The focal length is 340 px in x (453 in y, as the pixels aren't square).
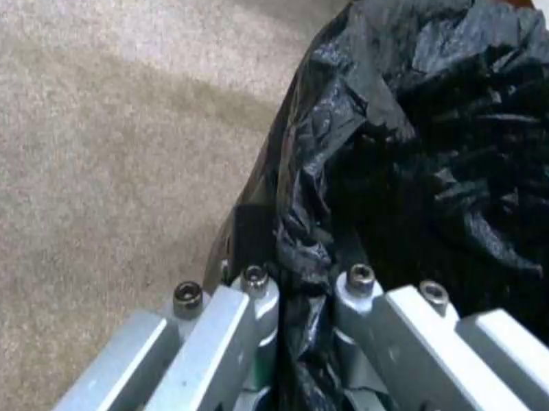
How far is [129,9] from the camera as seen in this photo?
38.7cm

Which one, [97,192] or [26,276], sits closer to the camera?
[26,276]

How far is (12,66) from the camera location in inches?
11.24

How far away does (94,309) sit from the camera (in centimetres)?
27.8

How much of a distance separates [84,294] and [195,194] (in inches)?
5.56

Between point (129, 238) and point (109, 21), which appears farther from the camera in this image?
point (109, 21)

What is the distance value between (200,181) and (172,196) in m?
0.041

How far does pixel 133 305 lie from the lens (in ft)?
1.001

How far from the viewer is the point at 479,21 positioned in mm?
153

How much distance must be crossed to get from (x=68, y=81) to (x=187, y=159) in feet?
0.437

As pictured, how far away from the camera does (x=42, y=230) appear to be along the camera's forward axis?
26.8cm

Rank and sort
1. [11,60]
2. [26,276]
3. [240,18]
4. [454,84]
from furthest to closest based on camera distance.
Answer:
[240,18] > [11,60] > [26,276] > [454,84]

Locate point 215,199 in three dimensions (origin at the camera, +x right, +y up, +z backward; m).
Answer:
(-0.071, 0.005, -0.395)

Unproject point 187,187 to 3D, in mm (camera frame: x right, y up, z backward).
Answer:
(-99, 16, -374)

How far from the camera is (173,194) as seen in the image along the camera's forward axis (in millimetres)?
359

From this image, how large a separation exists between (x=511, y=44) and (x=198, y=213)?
0.975ft

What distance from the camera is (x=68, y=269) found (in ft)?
0.895

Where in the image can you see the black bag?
[448,144]
